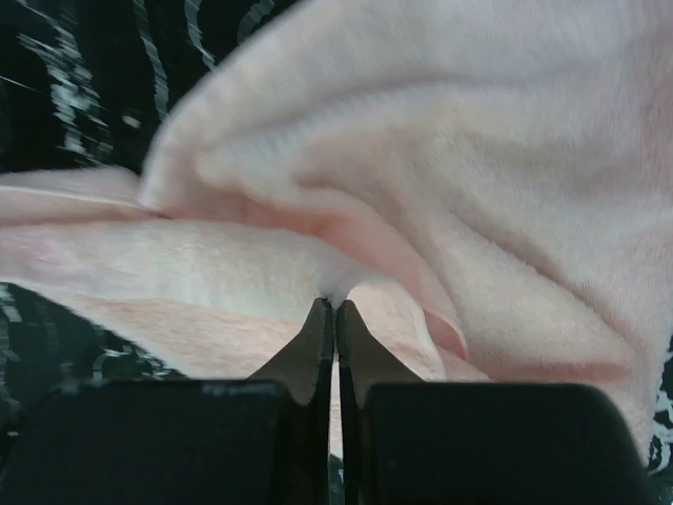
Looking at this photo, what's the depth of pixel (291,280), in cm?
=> 18.4cm.
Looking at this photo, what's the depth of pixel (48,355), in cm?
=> 27.3cm.
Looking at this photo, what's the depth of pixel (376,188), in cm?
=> 20.6cm.
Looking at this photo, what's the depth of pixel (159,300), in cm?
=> 23.1cm.
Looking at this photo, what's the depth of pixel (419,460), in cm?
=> 3.1cm.
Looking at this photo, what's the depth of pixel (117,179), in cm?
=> 21.3cm.
